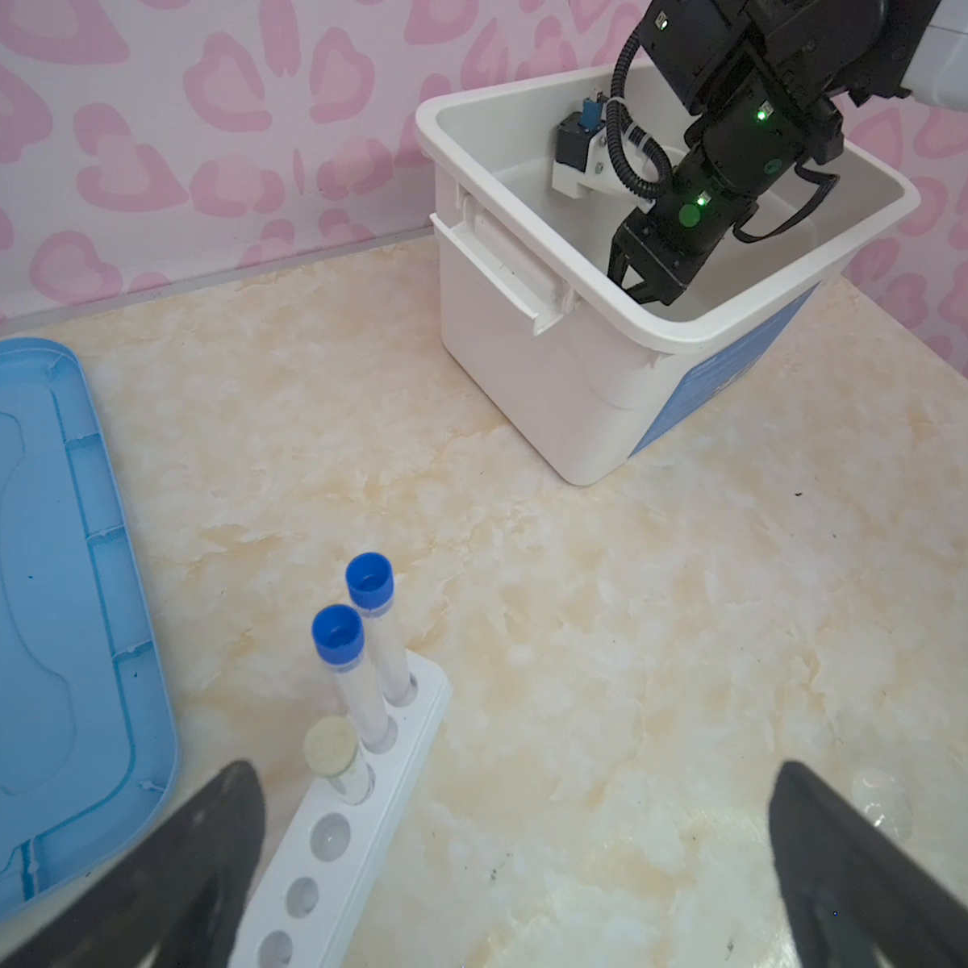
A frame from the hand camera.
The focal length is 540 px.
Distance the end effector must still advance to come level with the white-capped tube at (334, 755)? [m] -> 0.046 m from the fingertips.
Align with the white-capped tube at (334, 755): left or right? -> My answer: left.
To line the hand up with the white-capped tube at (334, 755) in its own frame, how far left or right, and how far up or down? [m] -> The gripper should go 0.049 m to the left and 0.048 m down.
